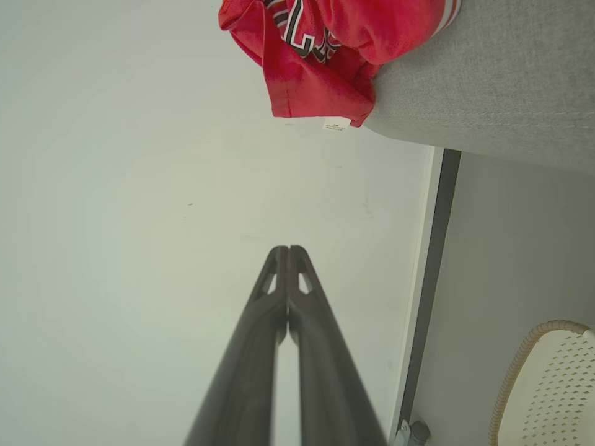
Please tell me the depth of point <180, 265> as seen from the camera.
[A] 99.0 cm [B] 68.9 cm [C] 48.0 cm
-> [B]
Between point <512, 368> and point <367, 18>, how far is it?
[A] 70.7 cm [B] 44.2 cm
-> [B]
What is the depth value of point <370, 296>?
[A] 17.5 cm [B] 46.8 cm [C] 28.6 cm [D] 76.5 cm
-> [D]
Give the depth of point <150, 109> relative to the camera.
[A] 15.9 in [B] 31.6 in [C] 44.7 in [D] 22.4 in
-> [D]
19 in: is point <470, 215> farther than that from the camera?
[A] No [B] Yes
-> [B]
